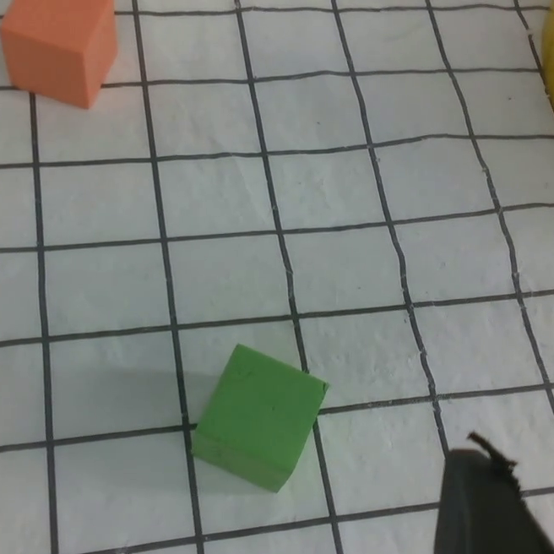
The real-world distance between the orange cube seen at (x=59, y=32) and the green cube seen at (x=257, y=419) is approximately 0.175 meters.
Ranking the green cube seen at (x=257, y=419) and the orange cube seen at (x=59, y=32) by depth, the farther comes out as the orange cube.
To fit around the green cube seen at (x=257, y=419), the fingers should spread 0.034 meters.
